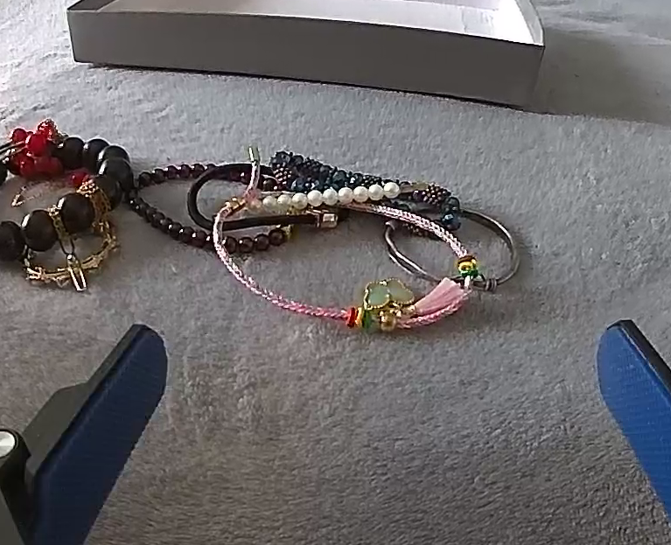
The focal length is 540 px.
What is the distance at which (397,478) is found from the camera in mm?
125

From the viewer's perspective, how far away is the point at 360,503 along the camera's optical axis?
0.395 feet

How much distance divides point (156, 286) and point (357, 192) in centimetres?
7.9

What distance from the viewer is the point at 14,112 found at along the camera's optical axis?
262mm

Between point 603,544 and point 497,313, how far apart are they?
0.081m

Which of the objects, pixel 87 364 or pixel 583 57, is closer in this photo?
pixel 87 364

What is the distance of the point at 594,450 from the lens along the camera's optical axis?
12.8 centimetres

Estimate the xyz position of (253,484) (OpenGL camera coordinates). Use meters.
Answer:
(-0.020, -0.052, -0.123)

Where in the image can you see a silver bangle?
(492, 238)

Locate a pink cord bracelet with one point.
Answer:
(295, 291)

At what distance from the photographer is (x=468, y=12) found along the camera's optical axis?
39.1 cm

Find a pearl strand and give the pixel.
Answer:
[331,199]

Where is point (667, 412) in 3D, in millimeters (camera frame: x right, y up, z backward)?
(55, -26, -78)

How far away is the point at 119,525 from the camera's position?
111 mm

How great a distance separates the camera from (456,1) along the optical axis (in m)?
0.401

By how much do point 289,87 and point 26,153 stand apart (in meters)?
0.145

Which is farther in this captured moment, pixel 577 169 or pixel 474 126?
pixel 474 126

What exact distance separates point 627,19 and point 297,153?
17.24 inches

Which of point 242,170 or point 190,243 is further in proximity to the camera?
point 242,170

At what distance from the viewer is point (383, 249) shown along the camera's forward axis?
188 mm
